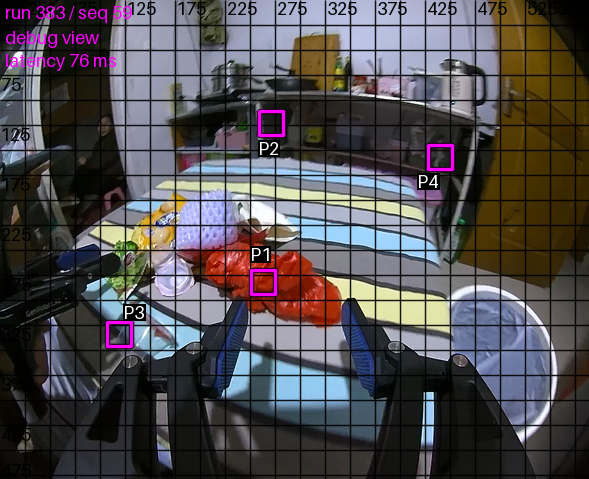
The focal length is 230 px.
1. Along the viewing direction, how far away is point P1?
About 172 millimetres.
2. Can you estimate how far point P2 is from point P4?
About 925 millimetres.
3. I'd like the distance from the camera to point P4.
About 926 millimetres.
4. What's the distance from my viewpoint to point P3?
About 154 millimetres.
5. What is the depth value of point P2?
About 1112 millimetres.
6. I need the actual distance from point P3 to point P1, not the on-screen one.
About 151 millimetres.
